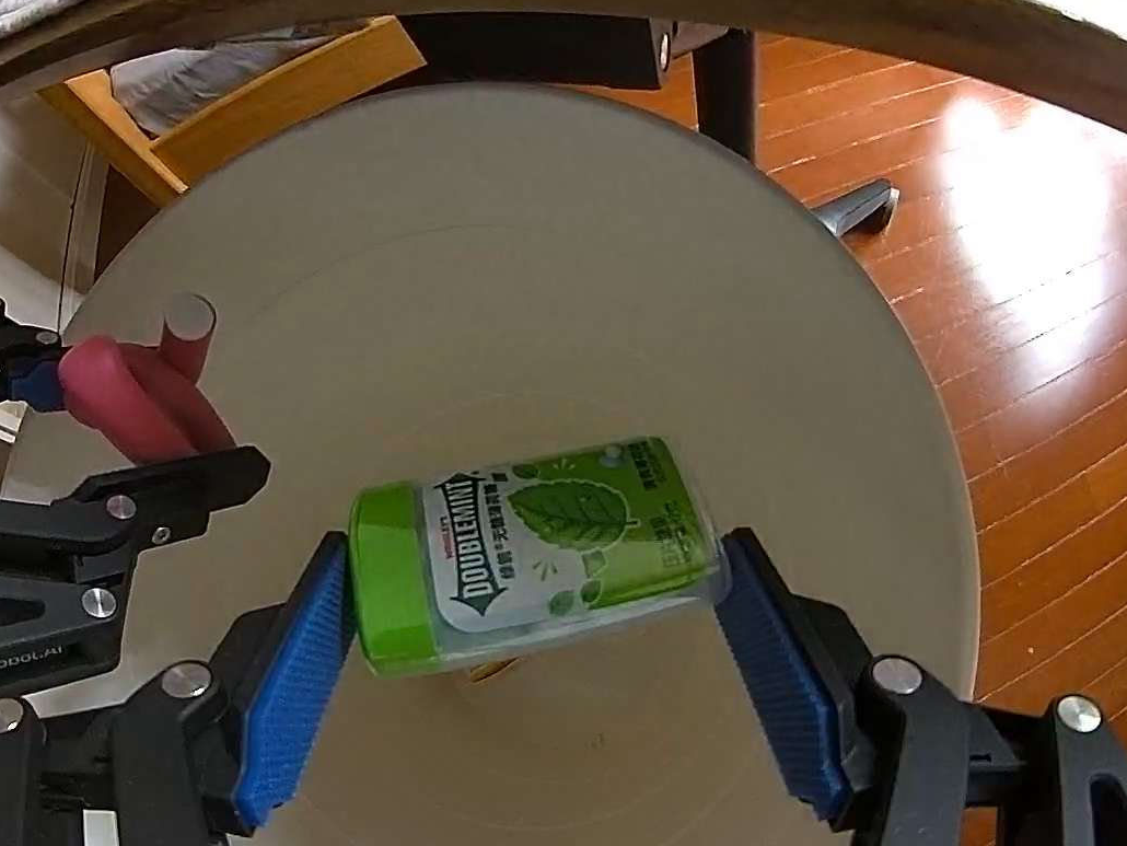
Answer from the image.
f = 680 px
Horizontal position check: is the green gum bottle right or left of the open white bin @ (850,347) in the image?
left
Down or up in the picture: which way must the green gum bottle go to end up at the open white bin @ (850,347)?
up
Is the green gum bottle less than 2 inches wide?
yes
